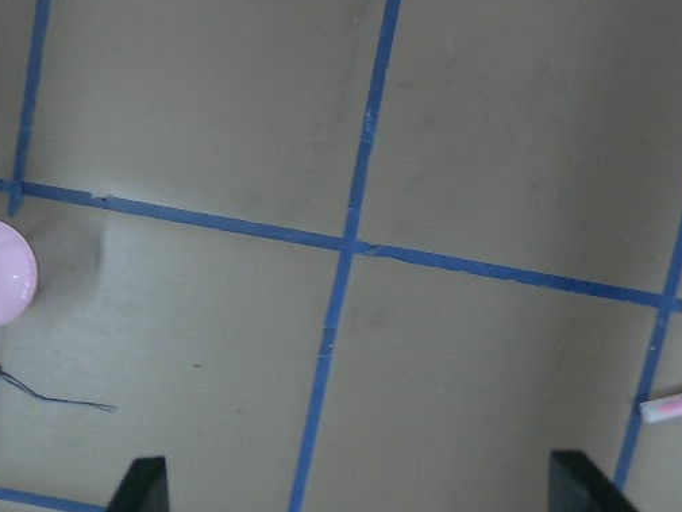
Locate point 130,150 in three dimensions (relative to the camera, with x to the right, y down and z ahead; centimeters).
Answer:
(-15.3, -7.7, 44.8)

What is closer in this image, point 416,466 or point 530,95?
point 530,95

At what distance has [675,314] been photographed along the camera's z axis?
0.47m

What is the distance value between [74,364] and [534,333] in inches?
13.58

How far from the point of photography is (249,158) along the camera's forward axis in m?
0.45

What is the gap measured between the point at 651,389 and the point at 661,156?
6.81 inches

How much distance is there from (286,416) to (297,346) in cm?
5.5

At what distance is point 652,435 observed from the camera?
48.8 centimetres

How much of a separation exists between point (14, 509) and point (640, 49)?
1.904 feet

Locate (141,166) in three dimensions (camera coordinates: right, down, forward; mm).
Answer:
(-145, -65, 449)

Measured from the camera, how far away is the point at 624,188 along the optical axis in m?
0.46

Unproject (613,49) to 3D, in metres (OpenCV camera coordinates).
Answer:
(0.191, -0.145, 0.448)

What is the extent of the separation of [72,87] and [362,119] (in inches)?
8.28

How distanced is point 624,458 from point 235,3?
1.452 feet

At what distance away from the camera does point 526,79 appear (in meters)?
0.45

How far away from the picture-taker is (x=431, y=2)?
0.44 meters

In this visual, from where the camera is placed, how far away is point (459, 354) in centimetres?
47.5

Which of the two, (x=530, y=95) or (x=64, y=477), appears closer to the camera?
(x=530, y=95)

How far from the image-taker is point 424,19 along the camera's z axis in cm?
44.1

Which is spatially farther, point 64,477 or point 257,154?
point 64,477

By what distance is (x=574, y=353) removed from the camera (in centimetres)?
47.7
